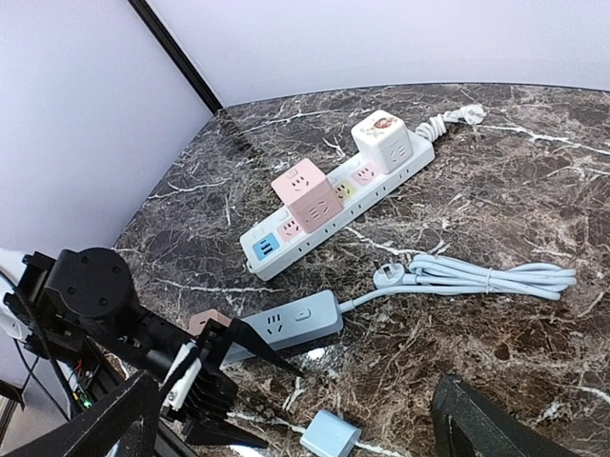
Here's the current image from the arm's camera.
(1) How wide do my fingers need to spread to hold the pink cube at column 303, row 188?
Solution: Around 5.7 centimetres across.
(2) Whats the length of the pink cube at column 303, row 188
Solution: I'd guess 8.1 centimetres.
(3) What's the camera depth reading for the pink cube at column 303, row 188?
Solution: It's 38.2 centimetres away.
(4) How far from the camera would you say the white cube at column 379, row 135 is?
Solution: Somewhere near 37.6 centimetres.
(5) How far does the camera sit from the grey power strip?
Solution: About 34.6 centimetres from the camera.
(6) Kindly provide the distance between the white cube at column 379, row 135 and the grey power strip at column 306, row 319.
Solution: I get 23.2 centimetres.
